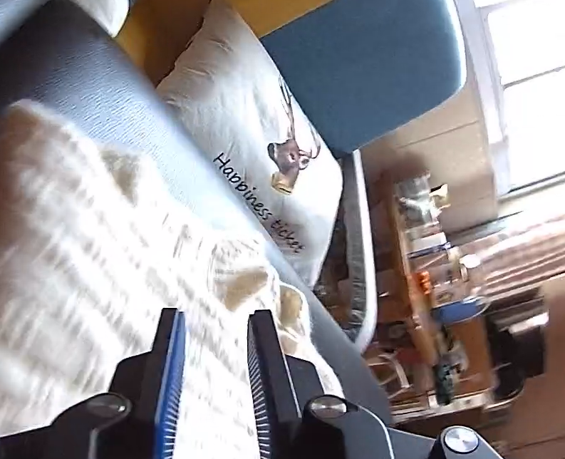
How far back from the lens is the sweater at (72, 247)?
158 millimetres
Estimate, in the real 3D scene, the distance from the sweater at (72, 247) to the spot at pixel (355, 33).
772 millimetres
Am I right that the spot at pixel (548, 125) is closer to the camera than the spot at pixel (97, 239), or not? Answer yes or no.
no
